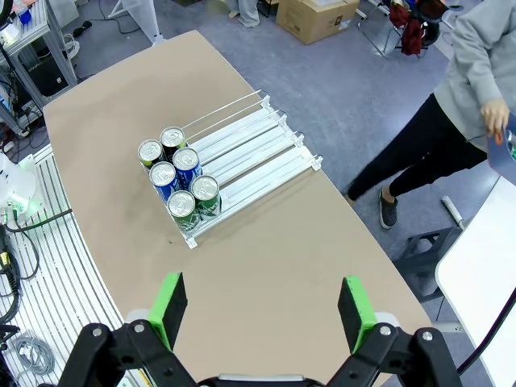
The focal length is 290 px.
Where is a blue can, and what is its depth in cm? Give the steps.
Location: (185, 160)
Edges: (176, 172), (199, 164)
Span in the image = √((199 − 176)² + (172 − 164)²) = 24 px
Physical span ≈ 4.7 cm
Depth = focal length × physical span / span in the image = 290 × 4.7 / 24 = 56.8 cm
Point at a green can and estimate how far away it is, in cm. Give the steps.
Location: (183, 211)
Edges: (172, 216), (195, 205)
Span in the image = √((195 − 172)² + (216 − 205)²) = 25 px
Physical span ≈ 4.8 cm
Depth = focal length × physical span / span in the image = 290 × 4.8 / 25 = 55.7 cm
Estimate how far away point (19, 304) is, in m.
0.640
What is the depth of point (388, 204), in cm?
162.8
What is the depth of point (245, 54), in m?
2.025
